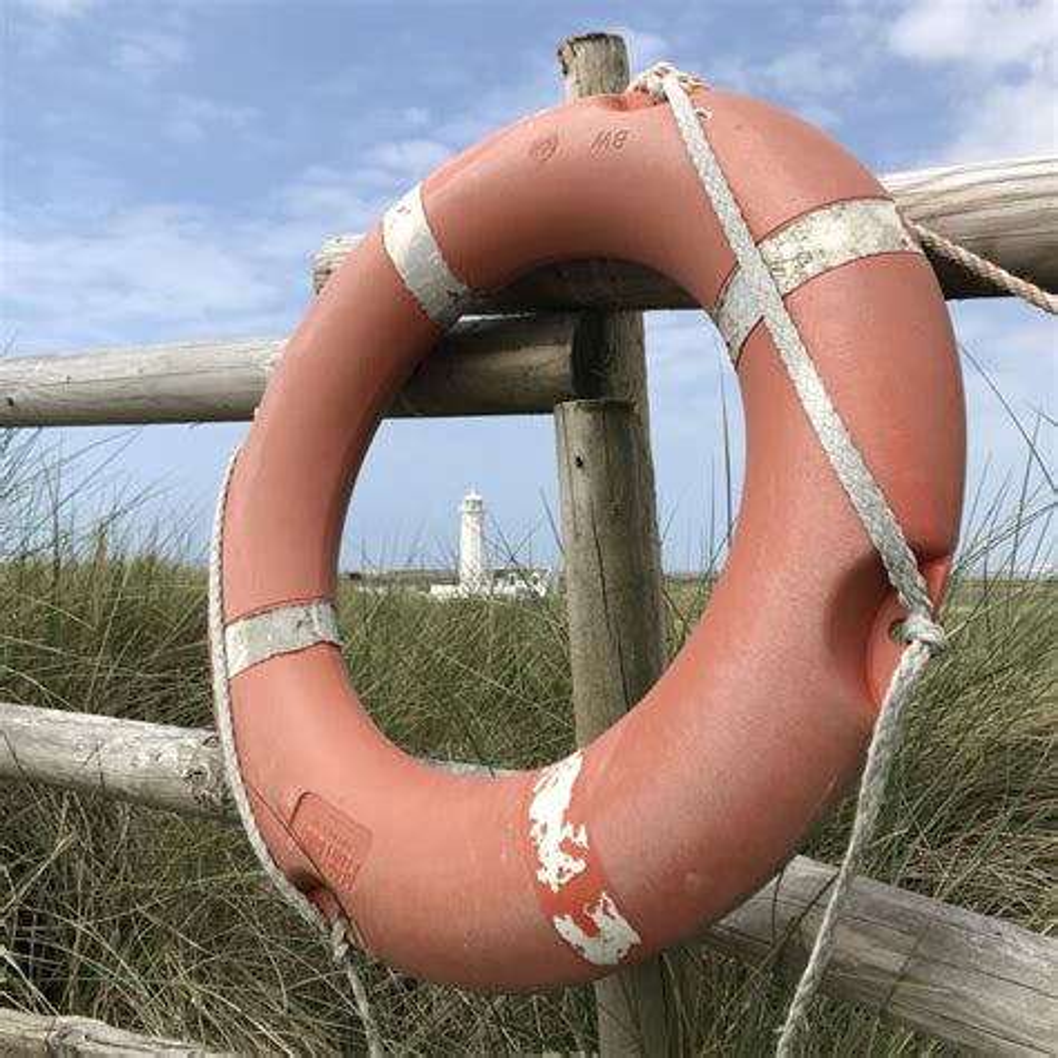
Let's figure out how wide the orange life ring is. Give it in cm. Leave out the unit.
71
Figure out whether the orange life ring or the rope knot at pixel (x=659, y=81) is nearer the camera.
orange life ring
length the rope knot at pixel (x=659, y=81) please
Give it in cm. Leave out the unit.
6
